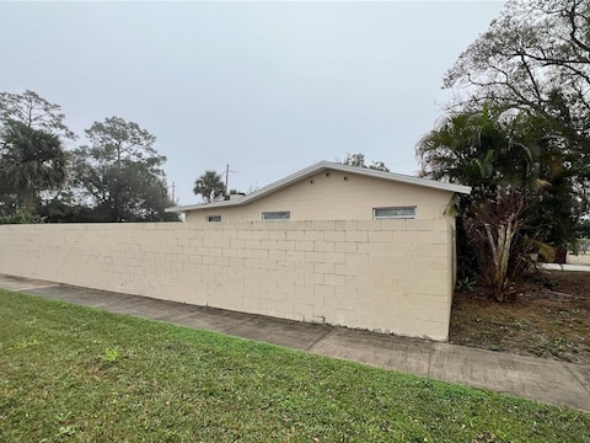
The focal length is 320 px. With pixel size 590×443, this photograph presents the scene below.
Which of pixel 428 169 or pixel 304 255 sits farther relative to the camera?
pixel 428 169

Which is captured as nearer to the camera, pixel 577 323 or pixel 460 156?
pixel 577 323

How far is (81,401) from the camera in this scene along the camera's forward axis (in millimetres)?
2642

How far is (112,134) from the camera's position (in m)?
32.0

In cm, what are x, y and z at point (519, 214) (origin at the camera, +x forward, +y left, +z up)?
(734, -486, 15)

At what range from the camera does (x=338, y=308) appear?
18.2 feet

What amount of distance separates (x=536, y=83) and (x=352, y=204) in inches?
385

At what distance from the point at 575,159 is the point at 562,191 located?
1.32 meters

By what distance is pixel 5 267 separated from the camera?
11055 mm

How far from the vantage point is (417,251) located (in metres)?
5.02

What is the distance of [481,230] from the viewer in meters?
7.64

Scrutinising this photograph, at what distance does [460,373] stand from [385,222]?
2.29 metres

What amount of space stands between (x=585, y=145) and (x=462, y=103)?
4.72m

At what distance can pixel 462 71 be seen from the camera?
1419 cm

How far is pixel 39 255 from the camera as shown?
10085mm

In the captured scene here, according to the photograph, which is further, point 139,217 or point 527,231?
point 139,217

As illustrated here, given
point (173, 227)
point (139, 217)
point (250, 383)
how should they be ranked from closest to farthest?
1. point (250, 383)
2. point (173, 227)
3. point (139, 217)

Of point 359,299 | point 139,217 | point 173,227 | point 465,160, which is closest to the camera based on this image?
point 359,299

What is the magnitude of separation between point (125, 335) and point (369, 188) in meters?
7.54

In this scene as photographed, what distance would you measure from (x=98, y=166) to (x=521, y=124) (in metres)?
33.7

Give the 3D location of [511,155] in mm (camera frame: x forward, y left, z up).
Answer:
(8607, -5518, 1680)

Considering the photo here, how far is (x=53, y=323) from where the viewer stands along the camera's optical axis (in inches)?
196

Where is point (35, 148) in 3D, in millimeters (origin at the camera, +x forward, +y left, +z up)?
(18947, 16076, 4517)
